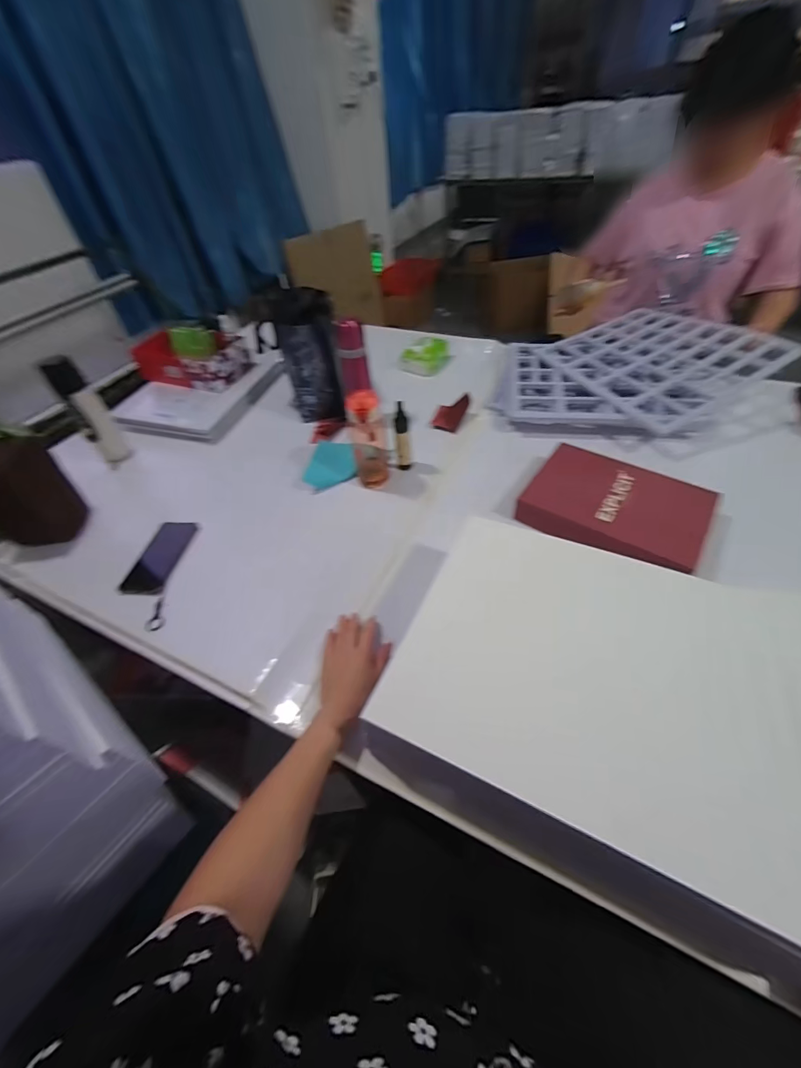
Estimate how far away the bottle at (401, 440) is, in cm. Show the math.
Edge pixels: (399, 401), (405, 471)
Real size ≈ 14.8 cm
Size in pixels = √((405 - 399)² + (471 - 401)²) = 70 px
Focal length ≈ 390 px
Depth = focal length · real size / size in pixels = 390 · 14.8 / 70 = 82.5 cm
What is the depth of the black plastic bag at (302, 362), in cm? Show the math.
Edge pixels: (290, 286), (308, 423)
Real size ≈ 34.4 cm
Size in pixels = √((308 - 290)² + (423 - 286)²) = 138 px
Depth = focal length · real size / size in pixels = 390 · 34.4 / 138 = 97.2 cm
